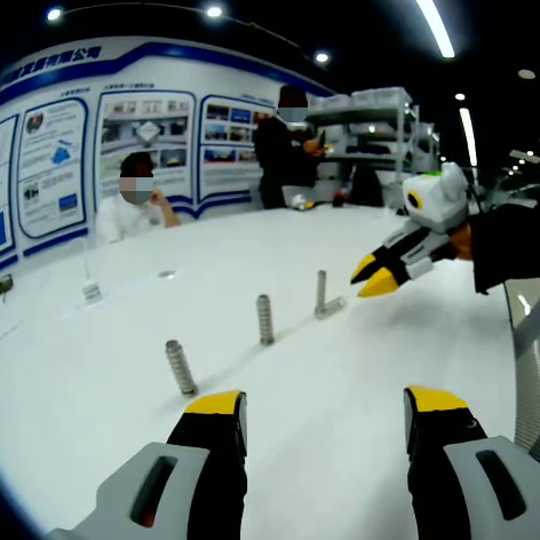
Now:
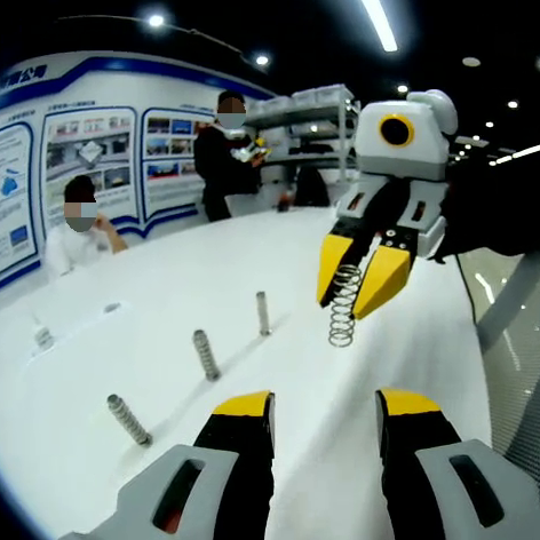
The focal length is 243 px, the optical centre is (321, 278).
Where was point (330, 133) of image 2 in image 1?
[387, 135]
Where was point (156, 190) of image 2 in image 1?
[211, 174]
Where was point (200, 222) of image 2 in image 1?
[254, 209]
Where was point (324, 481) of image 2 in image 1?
[360, 445]
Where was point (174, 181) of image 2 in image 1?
[230, 167]
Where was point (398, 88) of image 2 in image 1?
[456, 95]
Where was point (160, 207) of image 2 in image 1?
[214, 191]
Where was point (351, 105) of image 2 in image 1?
[410, 109]
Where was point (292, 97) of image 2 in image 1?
[351, 96]
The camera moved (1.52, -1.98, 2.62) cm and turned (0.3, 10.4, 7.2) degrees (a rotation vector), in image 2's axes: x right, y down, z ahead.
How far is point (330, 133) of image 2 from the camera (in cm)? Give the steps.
Match in image 1: (387, 135)
Lens distortion: too large to triangulate
Depth ≈ 369.6 cm
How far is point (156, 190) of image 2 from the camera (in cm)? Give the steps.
Match in image 1: (211, 174)
Lens distortion: too large to triangulate
Depth ≈ 179.6 cm
